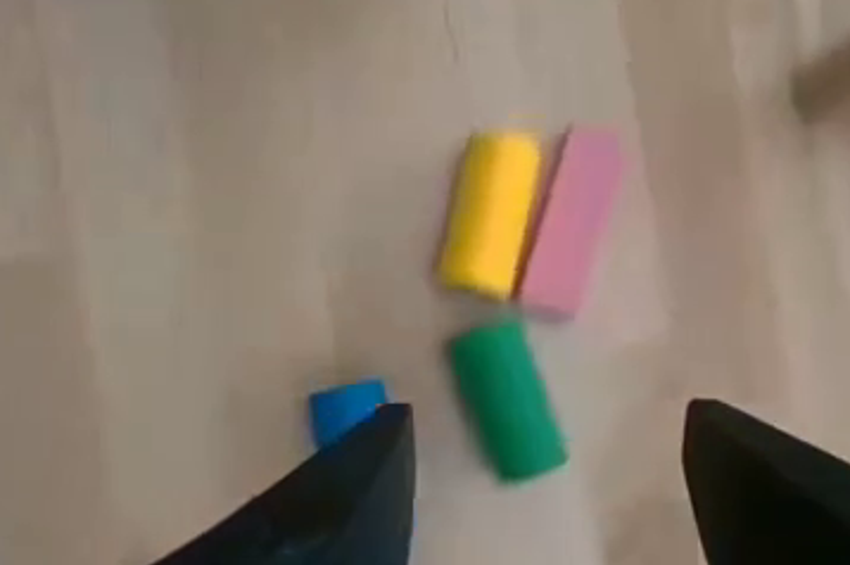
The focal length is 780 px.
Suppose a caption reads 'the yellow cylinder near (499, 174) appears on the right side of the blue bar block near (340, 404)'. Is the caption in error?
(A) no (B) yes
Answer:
A
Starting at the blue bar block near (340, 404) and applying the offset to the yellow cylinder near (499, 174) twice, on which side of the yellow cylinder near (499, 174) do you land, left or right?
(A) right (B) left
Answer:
A
